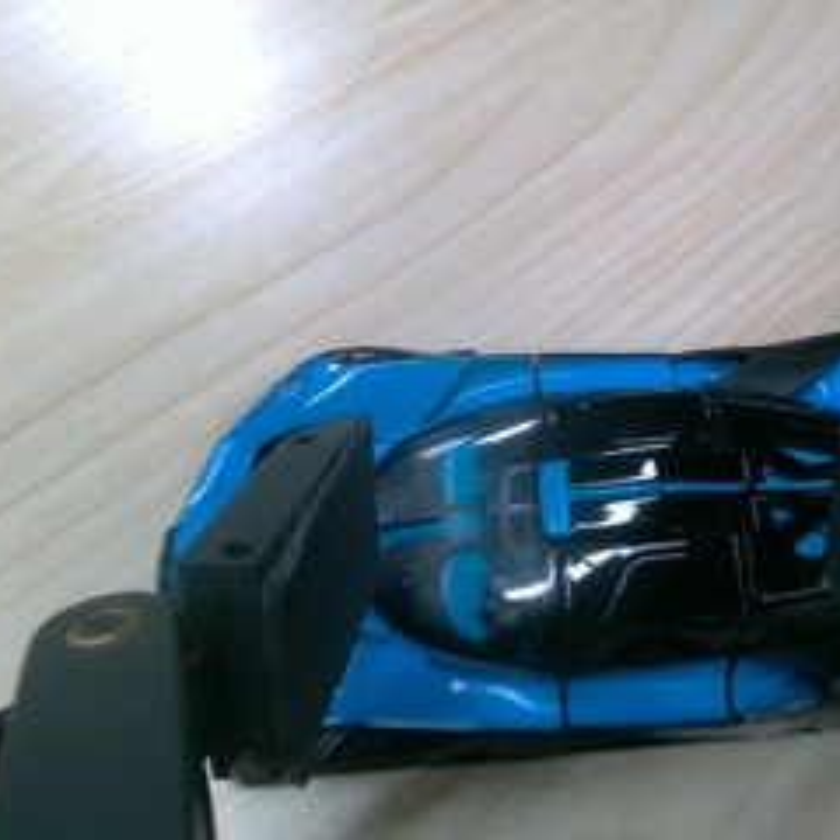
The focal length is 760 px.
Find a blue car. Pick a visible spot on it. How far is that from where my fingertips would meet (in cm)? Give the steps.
Where the fingertips would meet: at (593, 470), depth: about 11.4 cm
Blue car: at (603, 607), depth: about 11.0 cm
Forward = object depth - fingertip depth = 11.0 - 11.4 = -0.4 cm
Right of the fingertips: about 0.1 cm
Down from the fingertips: about 2.0 cm
Straight-line distance = sqrt(forward^2 + right^2 + down^2) = sqrt((-0.4)^2 + 0.1^2 + 2.0^2) = 2.0 cm
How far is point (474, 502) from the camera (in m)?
0.119
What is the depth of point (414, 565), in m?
0.116
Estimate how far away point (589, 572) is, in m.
0.111
